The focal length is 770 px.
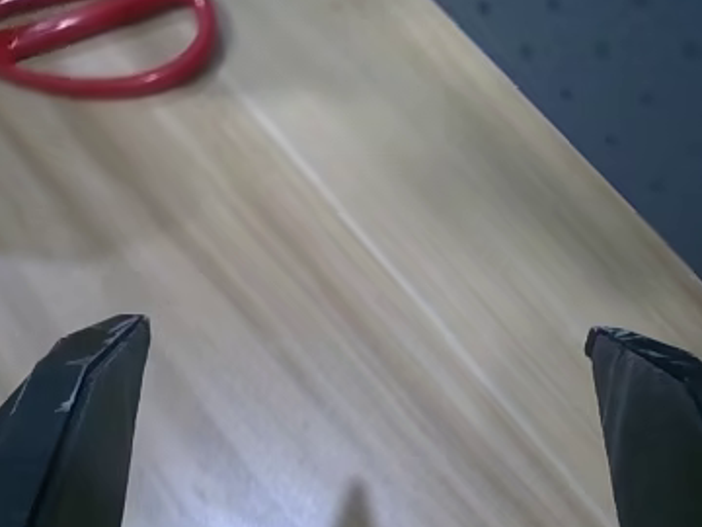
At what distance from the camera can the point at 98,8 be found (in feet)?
0.92

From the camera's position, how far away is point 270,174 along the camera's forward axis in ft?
0.89

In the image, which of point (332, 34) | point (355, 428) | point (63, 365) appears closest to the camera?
point (63, 365)

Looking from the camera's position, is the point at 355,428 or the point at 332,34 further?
the point at 332,34

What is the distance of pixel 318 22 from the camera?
30.8 centimetres

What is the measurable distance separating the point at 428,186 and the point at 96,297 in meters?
0.12

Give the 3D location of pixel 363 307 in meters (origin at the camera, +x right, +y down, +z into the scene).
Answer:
(0.004, 0.014, 0.255)

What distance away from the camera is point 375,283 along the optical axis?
260 millimetres

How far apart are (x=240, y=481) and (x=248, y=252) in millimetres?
76

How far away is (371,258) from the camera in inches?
10.40

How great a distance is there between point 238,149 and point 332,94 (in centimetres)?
4.4

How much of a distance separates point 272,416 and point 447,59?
0.16 meters

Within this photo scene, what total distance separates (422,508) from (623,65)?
0.16 m

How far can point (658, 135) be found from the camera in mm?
275

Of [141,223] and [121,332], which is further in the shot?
[141,223]

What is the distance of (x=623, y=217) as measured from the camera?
0.29m

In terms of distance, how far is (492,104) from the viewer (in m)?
0.31

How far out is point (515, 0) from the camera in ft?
0.96

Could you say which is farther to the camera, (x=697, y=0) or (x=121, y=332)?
(x=697, y=0)

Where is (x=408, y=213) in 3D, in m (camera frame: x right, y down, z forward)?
(0.020, -0.018, 0.275)

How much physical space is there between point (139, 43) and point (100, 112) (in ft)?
0.11

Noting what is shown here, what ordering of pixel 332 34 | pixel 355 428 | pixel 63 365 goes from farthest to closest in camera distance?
1. pixel 332 34
2. pixel 355 428
3. pixel 63 365

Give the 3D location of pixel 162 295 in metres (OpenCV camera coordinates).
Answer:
(-0.060, 0.010, 0.242)
